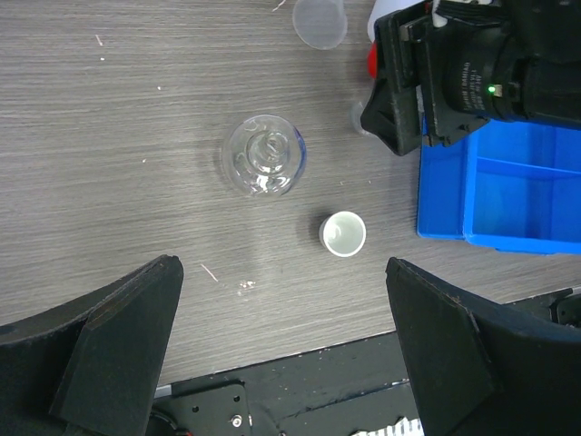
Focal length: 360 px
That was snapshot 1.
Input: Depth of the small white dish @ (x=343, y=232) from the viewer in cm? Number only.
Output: 36.6
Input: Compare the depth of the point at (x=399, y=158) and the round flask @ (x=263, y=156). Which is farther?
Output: point at (x=399, y=158)
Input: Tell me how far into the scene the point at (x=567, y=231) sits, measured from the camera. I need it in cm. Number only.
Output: 42.3
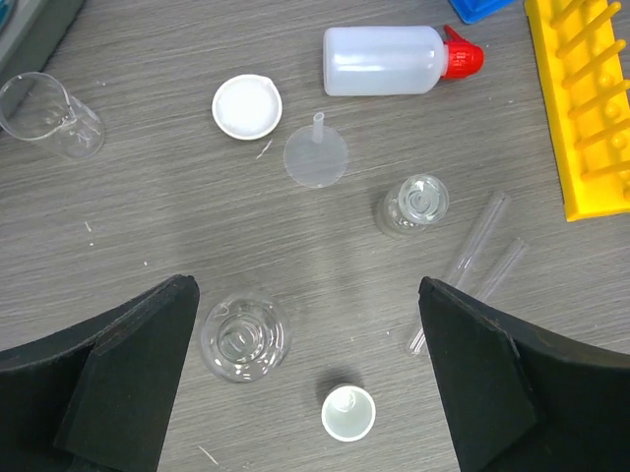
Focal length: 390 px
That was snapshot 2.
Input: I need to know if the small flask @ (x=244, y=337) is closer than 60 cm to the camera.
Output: yep
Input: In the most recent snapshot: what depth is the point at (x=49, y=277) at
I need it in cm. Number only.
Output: 36.5
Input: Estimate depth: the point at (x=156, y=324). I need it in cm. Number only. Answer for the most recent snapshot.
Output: 11.1
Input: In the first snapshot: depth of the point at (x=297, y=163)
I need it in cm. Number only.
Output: 33.5
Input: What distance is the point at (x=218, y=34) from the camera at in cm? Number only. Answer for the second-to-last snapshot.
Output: 36.0
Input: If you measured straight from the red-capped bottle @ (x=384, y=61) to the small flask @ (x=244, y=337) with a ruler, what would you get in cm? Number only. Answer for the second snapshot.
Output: 26.6
